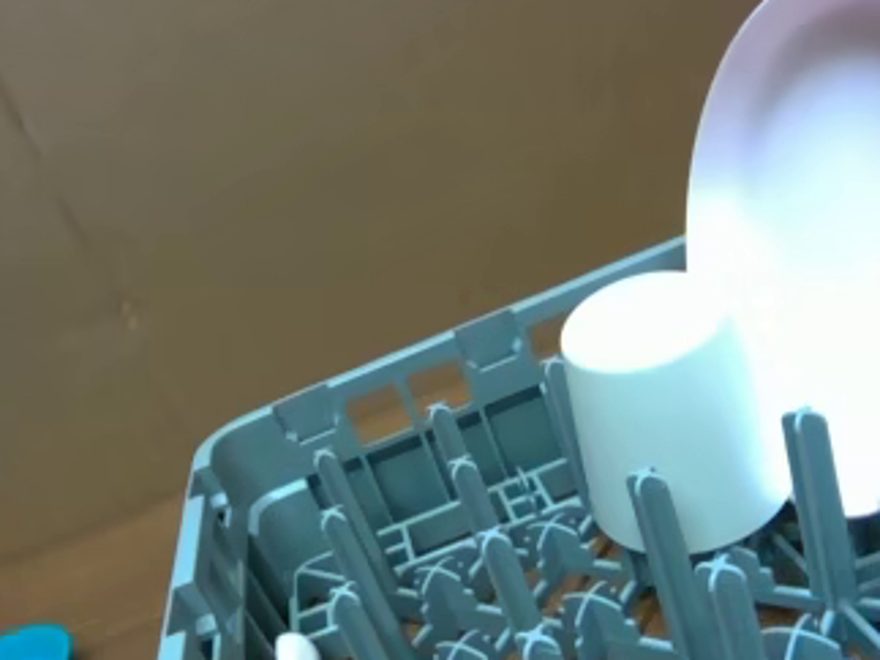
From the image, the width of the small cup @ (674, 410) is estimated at 0.065 m.
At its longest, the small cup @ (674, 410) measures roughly 0.101 m.
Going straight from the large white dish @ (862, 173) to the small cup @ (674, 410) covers 0.106 m.
